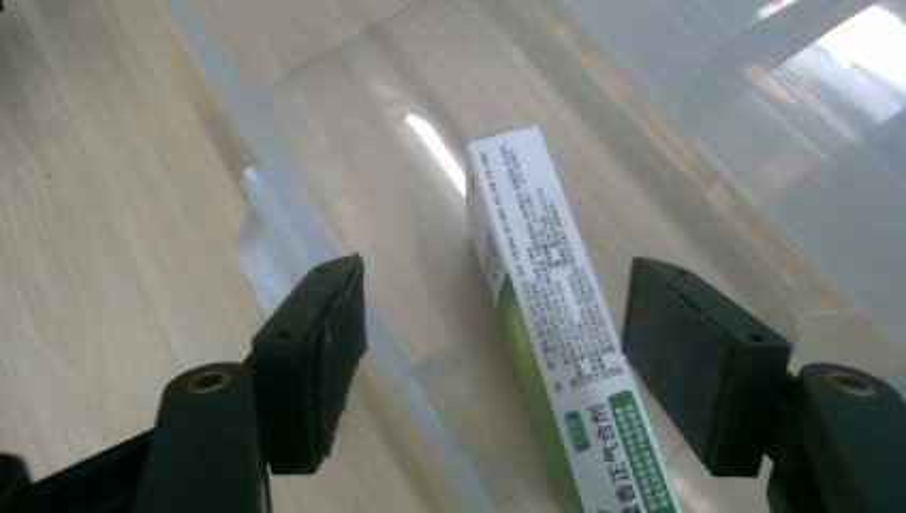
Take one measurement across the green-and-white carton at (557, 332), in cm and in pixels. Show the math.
Actual size ≈ 3.8 cm
Edge pixels: (509, 351), (609, 314)
Apparent size = sqrt((609 - 509)^2 + (351 - 314)^2) = 107 px
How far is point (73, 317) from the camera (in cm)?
25.1
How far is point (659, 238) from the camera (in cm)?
25.4
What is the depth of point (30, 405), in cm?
23.9
